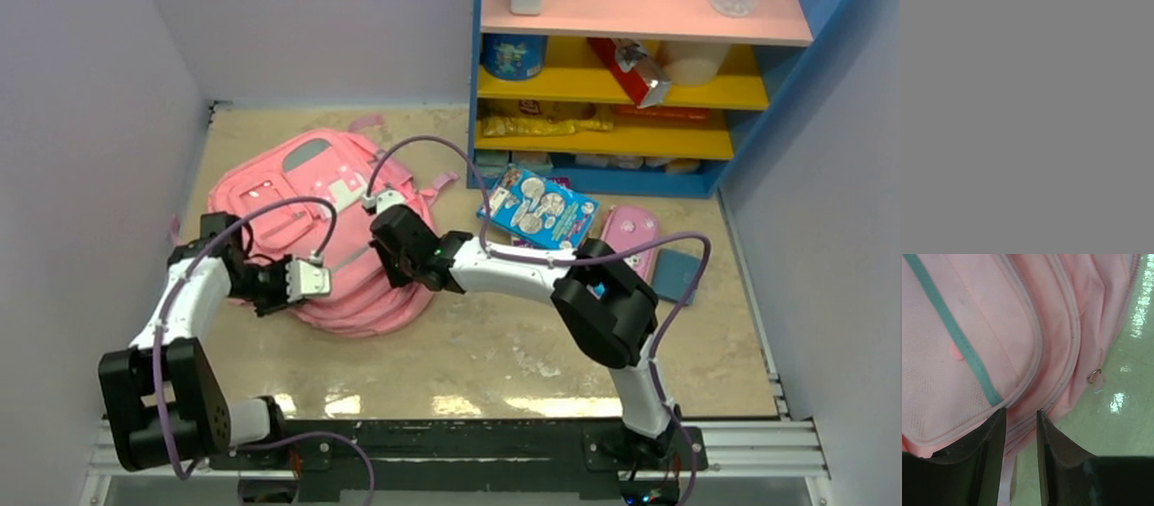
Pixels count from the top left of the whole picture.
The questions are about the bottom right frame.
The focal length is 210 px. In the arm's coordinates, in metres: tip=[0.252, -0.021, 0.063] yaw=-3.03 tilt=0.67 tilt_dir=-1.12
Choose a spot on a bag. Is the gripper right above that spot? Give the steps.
Bag: pixel (941, 348)
Where the gripper would land: (1026, 409)
Gap right in the image ≈ -0.067 m
Gap up in the image ≈ 0.046 m
Image right, in the arm's axes = (cos(yaw), sin(yaw)) = (cos(-3.03), sin(-3.03)) = (-0.994, -0.111)
Image up, in the arm's axes = (-sin(yaw), cos(yaw)) = (0.111, -0.994)
Move = gap right * image right + gap up * image up = -0.067 * (-0.994, -0.111) + 0.046 * (0.111, -0.994) = (0.072, -0.038) m
Goal = tip + move = (0.252, -0.021) + (0.072, -0.038) = (0.324, -0.059) m
Length of the move = sqrt(0.072^2 + (-0.038)^2) = 0.081 m
Lined up (within 0.02 m)? 0.081 >= 0.02, so no
